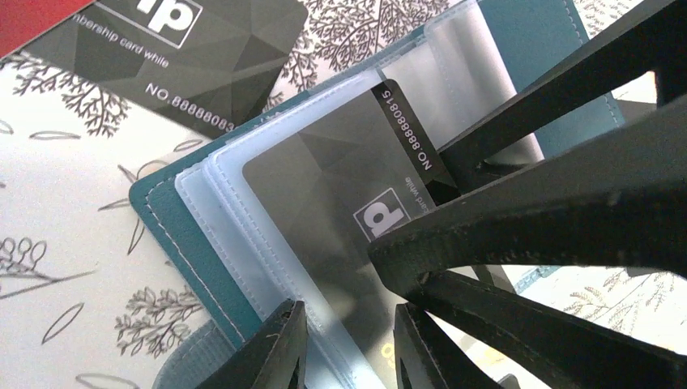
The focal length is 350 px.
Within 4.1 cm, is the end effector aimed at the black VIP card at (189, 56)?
No

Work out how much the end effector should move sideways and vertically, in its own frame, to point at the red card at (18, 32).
The sideways and vertical offset from the gripper's axis to the red card at (18, 32) is 3.2 in left and 2.8 in up.

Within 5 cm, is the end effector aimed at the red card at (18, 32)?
No

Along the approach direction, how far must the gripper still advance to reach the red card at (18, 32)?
Close to 0.8 in.

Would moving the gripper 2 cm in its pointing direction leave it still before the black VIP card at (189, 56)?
Yes

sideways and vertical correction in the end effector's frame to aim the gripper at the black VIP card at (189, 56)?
The gripper should go 1.8 in left and 2.6 in up.

